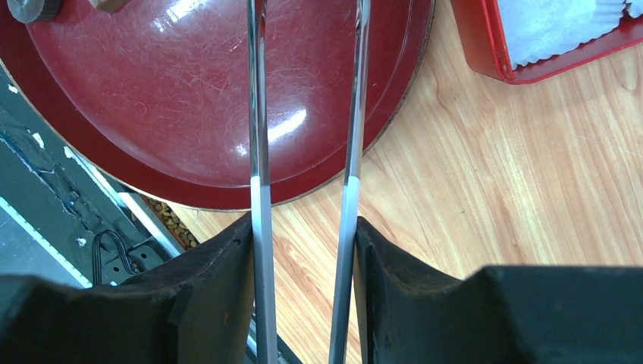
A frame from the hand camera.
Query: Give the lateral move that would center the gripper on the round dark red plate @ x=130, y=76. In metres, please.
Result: Left 0.139 m.
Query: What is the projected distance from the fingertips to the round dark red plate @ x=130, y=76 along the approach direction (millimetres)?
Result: 138 mm.
